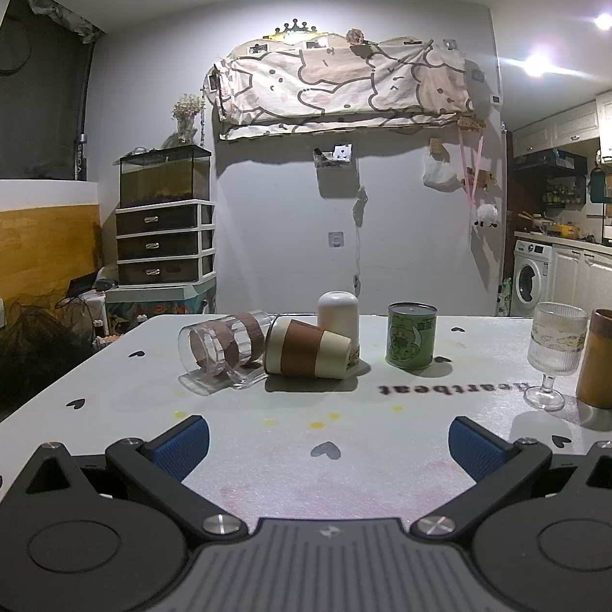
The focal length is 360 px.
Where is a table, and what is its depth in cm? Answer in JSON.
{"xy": [379, 466], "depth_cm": 30.9}
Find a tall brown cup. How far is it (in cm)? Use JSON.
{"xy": [605, 364], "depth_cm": 35.7}
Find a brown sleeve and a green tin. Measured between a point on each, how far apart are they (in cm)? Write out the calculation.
Brown sleeve: at (308, 353), depth ≈ 45.2 cm
Green tin: at (411, 336), depth ≈ 49.8 cm
Offset in the image plane ≈ 14.2 cm
Depth offset = 49.8 - 45.2 = 4.6 cm
Straight-line distance = √(offset in the image plane² + depth offset²) = √(14.2² + 4.6²) = 14.9 cm
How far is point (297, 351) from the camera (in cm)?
45.1
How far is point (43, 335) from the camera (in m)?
0.774
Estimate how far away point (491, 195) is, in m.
1.209
